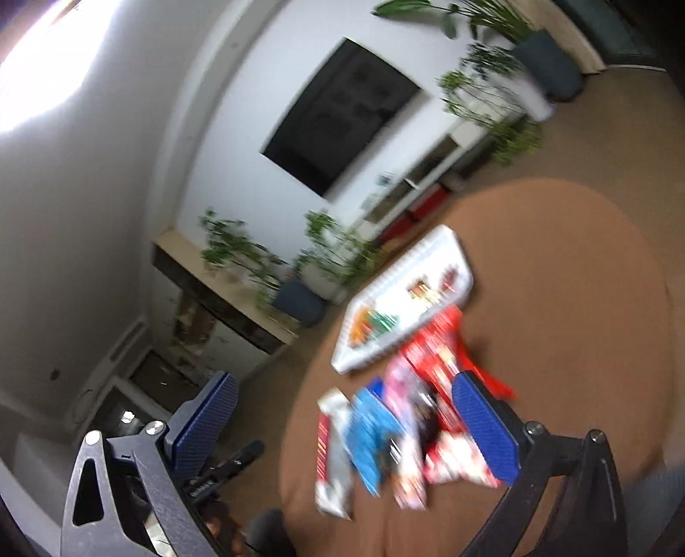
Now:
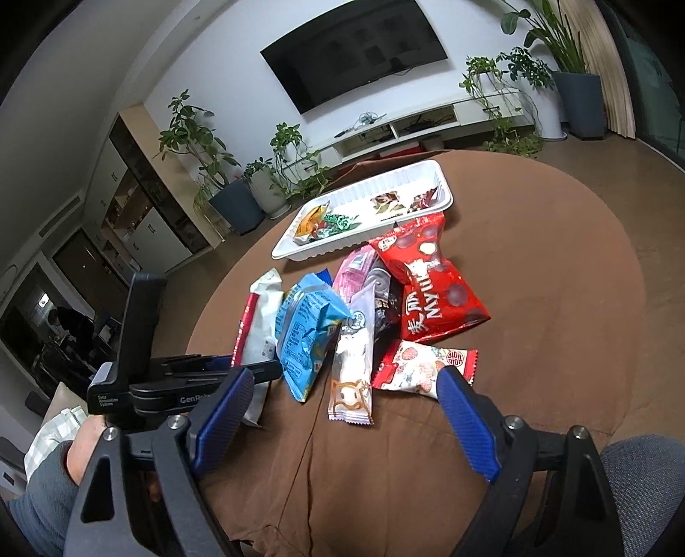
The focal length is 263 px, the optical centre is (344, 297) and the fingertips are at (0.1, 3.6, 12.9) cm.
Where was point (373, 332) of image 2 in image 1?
[418, 437]
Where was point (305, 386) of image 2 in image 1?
[377, 485]
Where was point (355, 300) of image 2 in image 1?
[400, 415]
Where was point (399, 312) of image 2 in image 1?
[435, 413]
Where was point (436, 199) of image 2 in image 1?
[456, 279]
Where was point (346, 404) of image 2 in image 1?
[406, 495]
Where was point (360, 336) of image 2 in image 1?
[407, 443]
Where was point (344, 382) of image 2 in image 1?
[403, 478]
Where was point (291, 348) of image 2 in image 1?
[361, 458]
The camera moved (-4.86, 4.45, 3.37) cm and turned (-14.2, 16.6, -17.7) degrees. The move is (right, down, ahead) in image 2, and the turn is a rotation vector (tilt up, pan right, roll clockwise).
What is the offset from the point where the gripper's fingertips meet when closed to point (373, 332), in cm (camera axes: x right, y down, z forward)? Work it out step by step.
Match in image 1: (418, 437)
Lens distortion: large, but it mostly cancels out here
With the camera's turn undone = (418, 437) rotated by (14.2, -16.6, 17.7) degrees = (306, 363)
Disparity in x = 306 - 373 = -67 px
Pixels from centre = 306 - 344 = -38 px
Depth = (focal length · move right - pixels from centre · move ahead) / disparity = (263 · (-4.86) - (-38) · 3.37) / (-67) = (-1278.18 - (-128.06)) / (-67) = -1150.12 / (-67) = 17.2 cm
Right of the camera = (x - centre x) · depth / focal length = (373 - 344) · 17.2 / 263 = 1.9 cm
Down from the camera = (y - centre y) · depth / focal length = (332 - 297) · 17.2 / 263 = 2.3 cm
Offset = (right, down, depth) - fingertips = (1.9, 2.3, 17.2) - (0.1, 3.6, 12.9) = (1.8, -1.3, 4.3) cm
Between the fingers? no
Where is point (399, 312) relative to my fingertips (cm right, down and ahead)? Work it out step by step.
Match in image 1: (435, 413)
Lens distortion: too large to triangulate
Depth by eye ≈ 19.2 cm
Right of the camera = (x - centre x) · depth / focal length = (399 - 344) · 19.2 / 263 = 4.0 cm
Down from the camera = (y - centre y) · depth / focal length = (312 - 297) · 19.2 / 263 = 1.1 cm
Offset = (right, down, depth) - fingertips = (4.0, 1.1, 19.2) - (0.1, 3.6, 12.9) = (3.9, -2.5, 6.3) cm
Between the fingers? no
